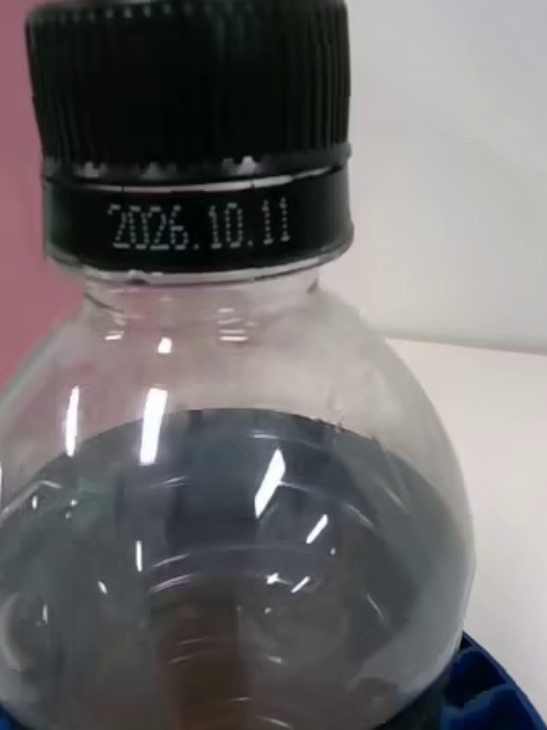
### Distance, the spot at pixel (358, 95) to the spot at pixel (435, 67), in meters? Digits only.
0.040

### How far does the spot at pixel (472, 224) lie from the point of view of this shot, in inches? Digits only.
14.6

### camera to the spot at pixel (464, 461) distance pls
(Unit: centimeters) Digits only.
29.5

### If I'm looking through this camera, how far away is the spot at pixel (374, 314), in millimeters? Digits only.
409

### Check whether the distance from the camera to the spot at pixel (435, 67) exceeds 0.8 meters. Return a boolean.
False

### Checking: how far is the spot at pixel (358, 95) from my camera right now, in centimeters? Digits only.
35.7

